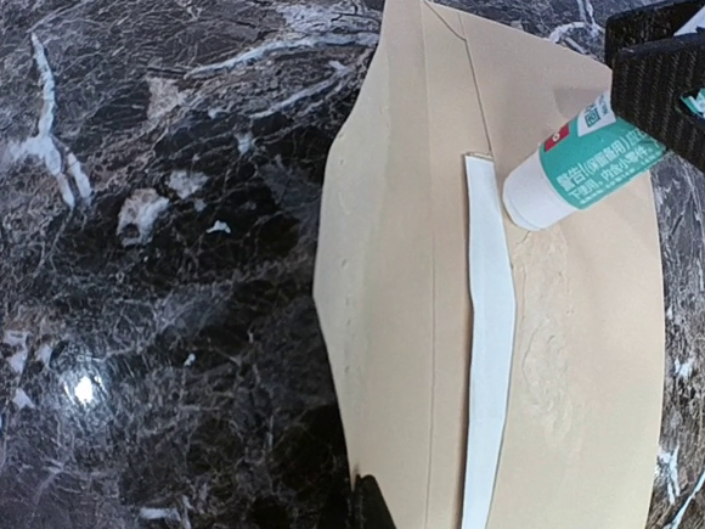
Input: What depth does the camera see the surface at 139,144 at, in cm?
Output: Approximately 10.4cm.
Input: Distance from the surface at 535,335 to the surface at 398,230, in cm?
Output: Approximately 5.6cm.
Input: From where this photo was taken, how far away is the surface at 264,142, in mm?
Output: Approximately 113mm.
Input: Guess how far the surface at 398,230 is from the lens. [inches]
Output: Approximately 4.7in.
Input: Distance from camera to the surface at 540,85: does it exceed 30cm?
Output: Nope.
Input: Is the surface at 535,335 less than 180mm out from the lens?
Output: Yep.
